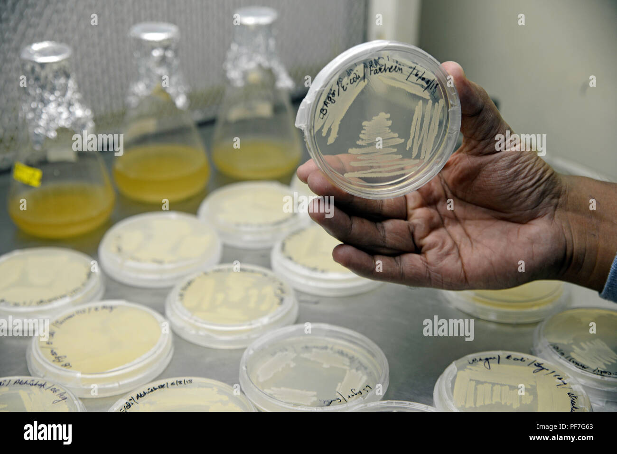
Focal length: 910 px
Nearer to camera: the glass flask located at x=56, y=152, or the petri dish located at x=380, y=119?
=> the petri dish
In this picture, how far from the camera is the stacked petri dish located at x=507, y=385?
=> about 55.9 cm
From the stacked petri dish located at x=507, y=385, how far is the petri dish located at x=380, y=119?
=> about 18.0 cm
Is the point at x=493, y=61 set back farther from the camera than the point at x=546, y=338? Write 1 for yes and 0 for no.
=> 1
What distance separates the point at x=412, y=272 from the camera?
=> about 59.2 cm
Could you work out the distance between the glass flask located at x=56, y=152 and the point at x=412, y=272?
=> about 29.7 cm
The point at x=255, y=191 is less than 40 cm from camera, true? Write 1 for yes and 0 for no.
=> 0
